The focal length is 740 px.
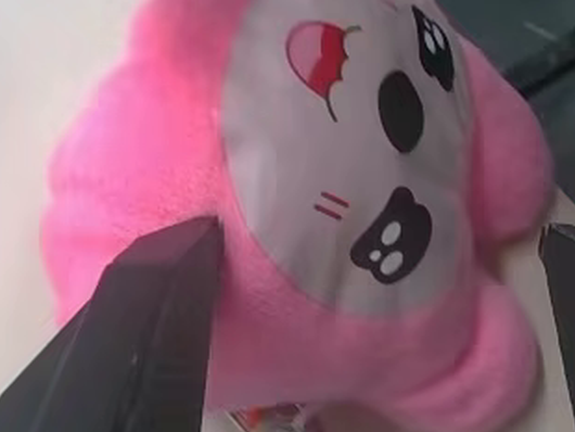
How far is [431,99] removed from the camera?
0.136 m

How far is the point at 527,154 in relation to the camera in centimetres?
15.9

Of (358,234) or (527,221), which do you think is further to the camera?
(527,221)

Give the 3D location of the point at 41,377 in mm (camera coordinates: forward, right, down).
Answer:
(70, -23, 15)

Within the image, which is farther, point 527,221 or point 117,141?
point 527,221

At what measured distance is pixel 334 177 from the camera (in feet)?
0.373

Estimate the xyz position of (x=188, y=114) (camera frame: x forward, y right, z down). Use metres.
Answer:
(0.113, -0.015, -0.016)

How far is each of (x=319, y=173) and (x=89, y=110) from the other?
0.040 meters

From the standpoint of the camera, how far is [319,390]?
12.3 centimetres

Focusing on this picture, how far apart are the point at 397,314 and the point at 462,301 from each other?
17 millimetres

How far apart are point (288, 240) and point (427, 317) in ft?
0.107

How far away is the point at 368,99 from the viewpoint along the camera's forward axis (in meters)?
0.122

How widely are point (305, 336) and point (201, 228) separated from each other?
2.4 cm

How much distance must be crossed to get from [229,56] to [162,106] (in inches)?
0.52

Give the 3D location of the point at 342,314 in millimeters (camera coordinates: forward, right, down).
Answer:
(114, 9, 15)

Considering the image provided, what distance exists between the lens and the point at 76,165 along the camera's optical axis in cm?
11.7

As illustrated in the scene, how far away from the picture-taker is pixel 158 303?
7.7 centimetres

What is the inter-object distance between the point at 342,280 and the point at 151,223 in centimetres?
3.0

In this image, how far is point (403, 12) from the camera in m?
0.140

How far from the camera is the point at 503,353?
13.3 centimetres
